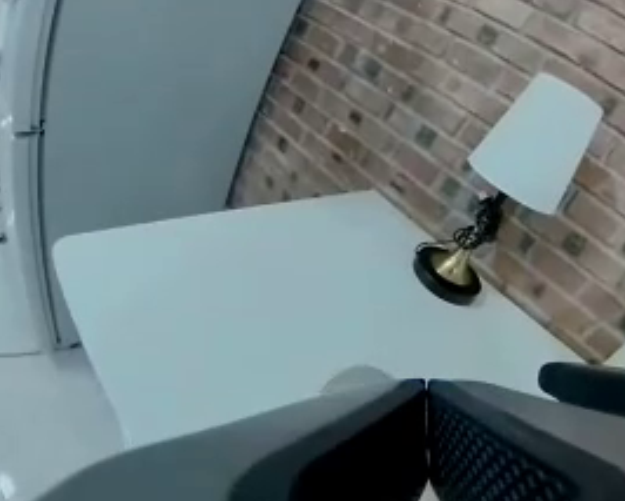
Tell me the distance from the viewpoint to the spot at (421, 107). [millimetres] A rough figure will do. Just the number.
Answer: 667
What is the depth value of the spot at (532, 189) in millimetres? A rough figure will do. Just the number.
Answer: 417
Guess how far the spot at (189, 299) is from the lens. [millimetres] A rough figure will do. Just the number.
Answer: 408
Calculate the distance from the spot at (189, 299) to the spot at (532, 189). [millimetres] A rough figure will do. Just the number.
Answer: 455
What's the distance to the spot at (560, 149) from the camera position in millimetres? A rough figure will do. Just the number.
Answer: 394
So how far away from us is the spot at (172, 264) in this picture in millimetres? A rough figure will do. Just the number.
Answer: 435
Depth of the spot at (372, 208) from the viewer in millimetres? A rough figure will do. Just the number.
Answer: 724
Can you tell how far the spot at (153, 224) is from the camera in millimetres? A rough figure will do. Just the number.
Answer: 472
